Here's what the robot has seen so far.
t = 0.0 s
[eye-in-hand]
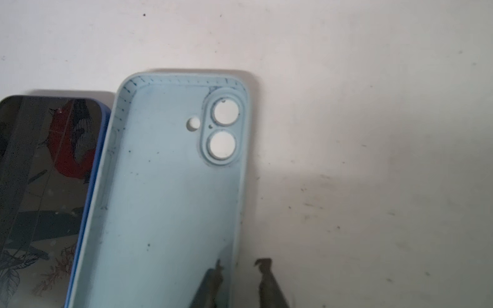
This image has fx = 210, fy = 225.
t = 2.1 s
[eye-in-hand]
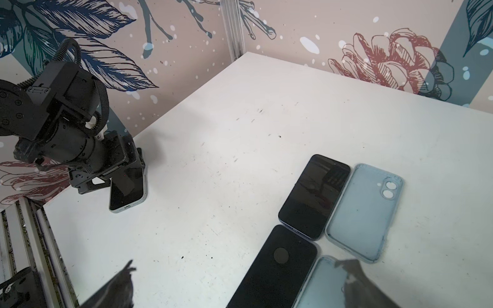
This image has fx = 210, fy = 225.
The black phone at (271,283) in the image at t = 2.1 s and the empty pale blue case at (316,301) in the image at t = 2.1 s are 6 cm apart.
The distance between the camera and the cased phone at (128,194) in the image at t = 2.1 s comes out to 42 cm.
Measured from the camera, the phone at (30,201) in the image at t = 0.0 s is 11 cm away.
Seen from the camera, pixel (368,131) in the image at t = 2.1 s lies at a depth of 44 cm.
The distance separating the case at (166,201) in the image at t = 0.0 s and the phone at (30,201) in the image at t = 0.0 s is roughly 7 cm.
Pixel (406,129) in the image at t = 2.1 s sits 43 cm from the camera.
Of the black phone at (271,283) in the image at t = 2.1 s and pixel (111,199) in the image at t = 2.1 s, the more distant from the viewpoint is pixel (111,199) in the image at t = 2.1 s.
